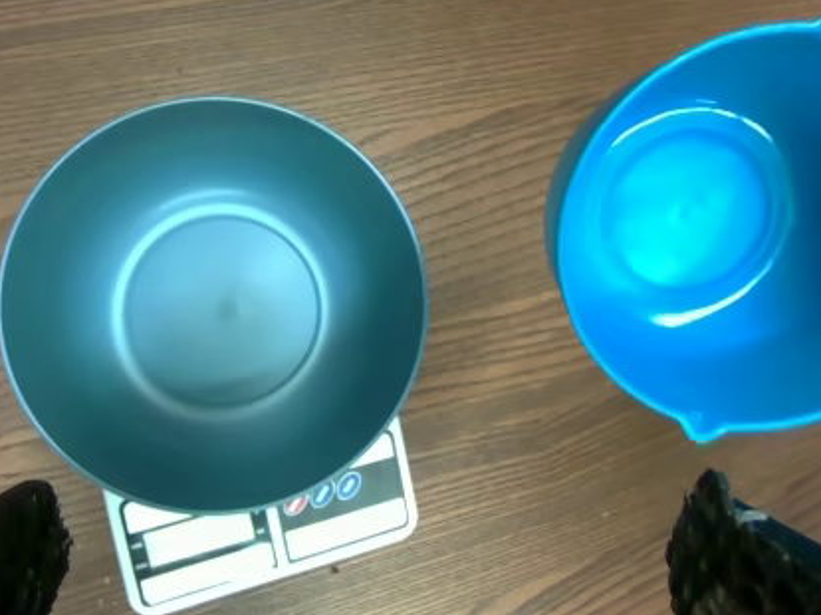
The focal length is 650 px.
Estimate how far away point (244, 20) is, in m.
0.375
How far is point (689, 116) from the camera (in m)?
0.163
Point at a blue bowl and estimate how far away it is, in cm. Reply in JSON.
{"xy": [782, 241], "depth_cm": 17.2}
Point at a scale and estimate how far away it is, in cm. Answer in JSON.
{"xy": [195, 558], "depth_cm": 32.3}
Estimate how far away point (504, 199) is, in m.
0.403
